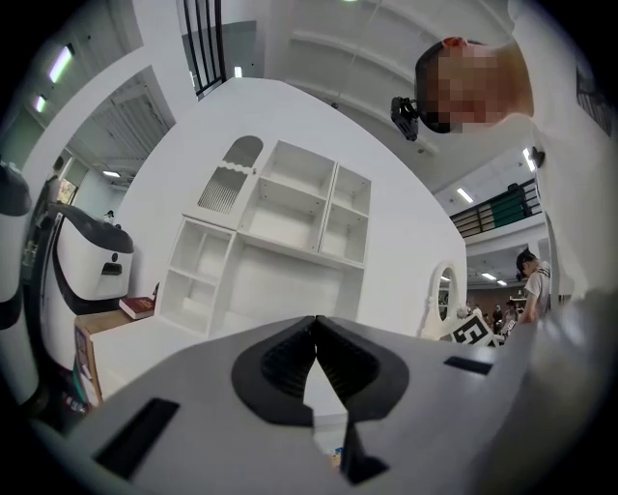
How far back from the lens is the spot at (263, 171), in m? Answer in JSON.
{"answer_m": 0.74}
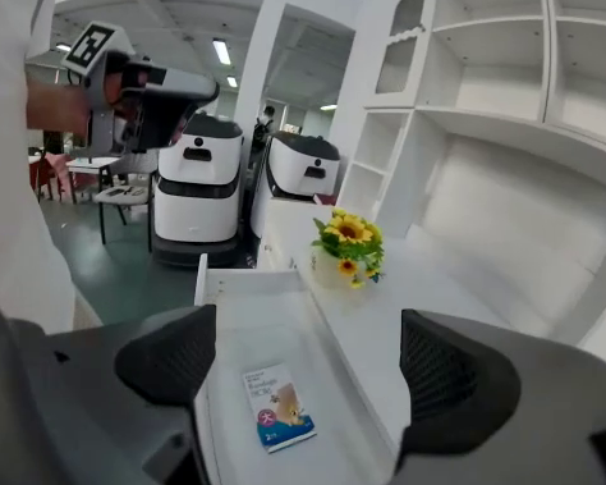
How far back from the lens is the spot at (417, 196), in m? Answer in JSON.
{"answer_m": 0.72}
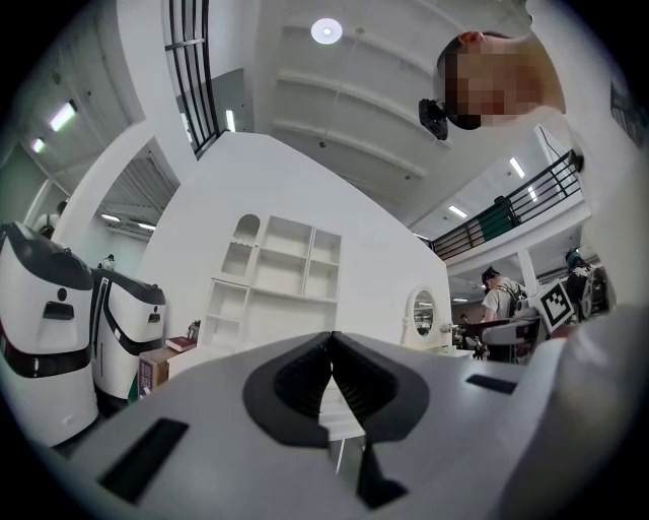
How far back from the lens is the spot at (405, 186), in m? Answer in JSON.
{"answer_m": 5.32}
